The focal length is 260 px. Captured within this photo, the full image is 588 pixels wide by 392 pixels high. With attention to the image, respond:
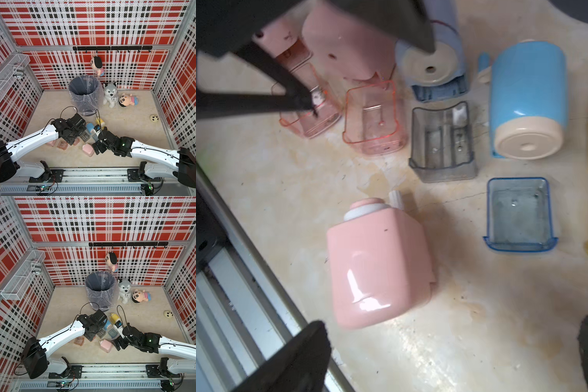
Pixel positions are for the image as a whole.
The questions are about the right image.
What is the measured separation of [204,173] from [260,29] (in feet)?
1.045

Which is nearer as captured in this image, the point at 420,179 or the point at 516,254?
the point at 516,254

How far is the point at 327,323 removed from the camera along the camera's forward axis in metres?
0.260

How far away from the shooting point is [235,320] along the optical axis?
0.981ft

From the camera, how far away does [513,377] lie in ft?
0.630

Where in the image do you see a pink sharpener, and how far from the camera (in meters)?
(378, 261), 0.175 meters

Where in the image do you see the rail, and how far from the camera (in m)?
(210, 285), 0.317 m

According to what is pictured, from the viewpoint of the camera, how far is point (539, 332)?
192 mm

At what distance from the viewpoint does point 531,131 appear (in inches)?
6.31

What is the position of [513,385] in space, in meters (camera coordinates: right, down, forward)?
(0.096, 0.140, 0.191)

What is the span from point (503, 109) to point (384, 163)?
140 millimetres

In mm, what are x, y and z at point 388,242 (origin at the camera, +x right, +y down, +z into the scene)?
(0, 28, 176)

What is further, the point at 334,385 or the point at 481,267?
the point at 334,385

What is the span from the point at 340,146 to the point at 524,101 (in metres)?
0.204

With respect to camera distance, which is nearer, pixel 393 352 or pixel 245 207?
pixel 393 352

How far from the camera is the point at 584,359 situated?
0.267 ft

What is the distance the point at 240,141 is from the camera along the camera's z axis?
357 mm

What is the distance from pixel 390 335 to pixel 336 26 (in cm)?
25.6

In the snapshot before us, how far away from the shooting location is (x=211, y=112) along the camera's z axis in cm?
15.1

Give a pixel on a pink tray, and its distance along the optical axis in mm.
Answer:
(373, 118), 301 mm

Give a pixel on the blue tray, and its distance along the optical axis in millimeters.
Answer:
[519, 215], 218 millimeters
